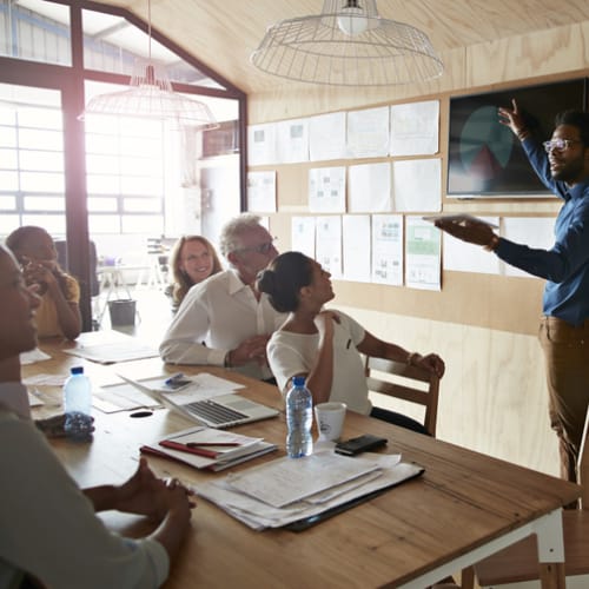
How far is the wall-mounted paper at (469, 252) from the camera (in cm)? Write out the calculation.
Endpoints: (442, 265), (502, 265)
Actual size ≈ 29.2 cm
Size in the image = 502 - 442 = 60 px
Focal length ≈ 640 px
Depth = focal length × actual size / size in the image = 640 × 29.2 / 60 = 311.5 cm
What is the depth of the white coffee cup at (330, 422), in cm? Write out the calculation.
Endpoints: (330, 401), (330, 442)
Actual size ≈ 10.2 cm
Size in the image = 442 - 401 = 41 px
Depth = focal length × actual size / size in the image = 640 × 10.2 / 41 = 159.2 cm
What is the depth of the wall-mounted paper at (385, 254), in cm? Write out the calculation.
Endpoints: (386, 214), (386, 284)
Actual size ≈ 38.5 cm
Size in the image = 284 - 214 = 70 px
Depth = focal length × actual size / size in the image = 640 × 38.5 / 70 = 352.0 cm
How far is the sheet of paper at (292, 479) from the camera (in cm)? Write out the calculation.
Endpoints: (225, 481), (379, 468)
Actual size ≈ 33.3 cm
Size in the image = √((379 - 225)² + (481 - 468)²) = 155 px
Depth = focal length × actual size / size in the image = 640 × 33.3 / 155 = 137.5 cm
